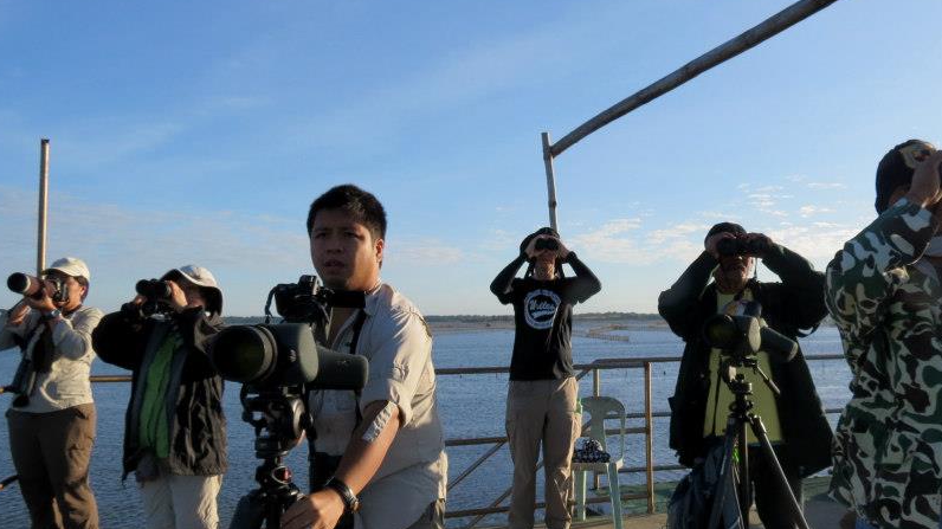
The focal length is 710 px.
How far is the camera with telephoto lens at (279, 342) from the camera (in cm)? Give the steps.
Edge pixels: (211, 358), (363, 358)
Physical size ~ 28.5 cm
Apparent size = 363 - 211 = 152 px
Distance = focal length * physical size / apparent size = 710 * 28.5 / 152 = 133.1 cm
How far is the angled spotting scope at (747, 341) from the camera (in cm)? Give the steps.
Edge pixels: (708, 336), (798, 343)
Physical size ~ 28.4 cm
Apparent size = sqrt((798 - 708)**2 + (343 - 336)**2) = 90 px
Distance = focal length * physical size / apparent size = 710 * 28.4 / 90 = 224.0 cm
